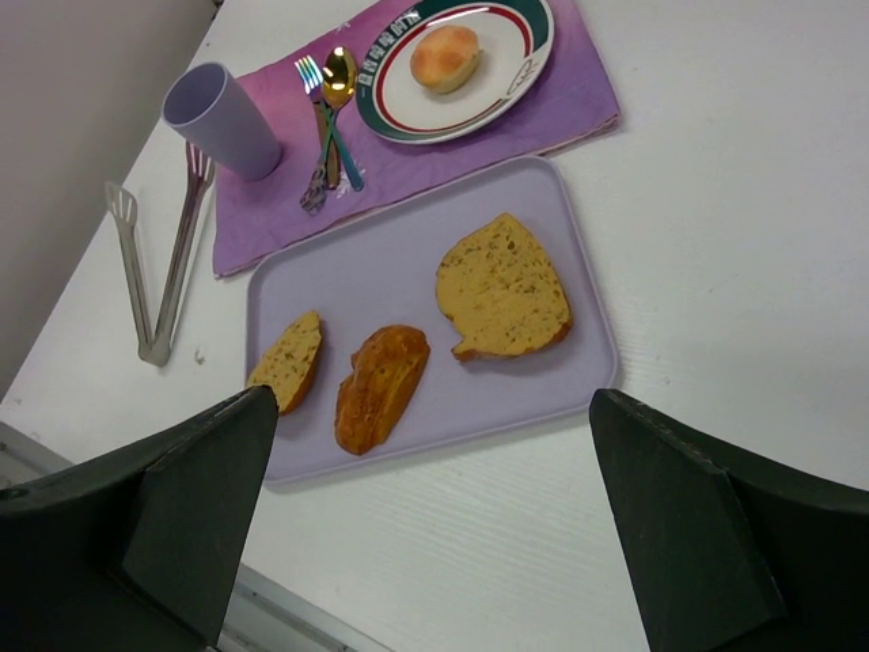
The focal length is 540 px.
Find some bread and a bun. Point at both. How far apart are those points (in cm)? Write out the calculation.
Bread: pixel (503, 298), depth ≈ 38.4 cm
Bun: pixel (444, 60), depth ≈ 48.1 cm
Offset across the image ≈ 22.3 cm
Depth offset = 48.1 - 38.4 = 9.7 cm
Total distance = √(offset across the image² + depth offset²) = √(22.3² + 9.7²) = 24.3 cm
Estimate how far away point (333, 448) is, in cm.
42.0
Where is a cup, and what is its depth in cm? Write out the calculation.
Pixel: (209, 128)
Edges: (202, 151), (248, 97)
Size in pixels = √((248 - 202)² + (151 - 97)²) = 71 px
Actual size ≈ 6.9 cm
Distance = focal length · actual size / size in pixels = 540 · 6.9 / 71 = 52.5 cm
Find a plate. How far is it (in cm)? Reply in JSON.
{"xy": [402, 112], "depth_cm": 51.8}
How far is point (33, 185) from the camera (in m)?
0.683
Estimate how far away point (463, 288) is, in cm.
40.1
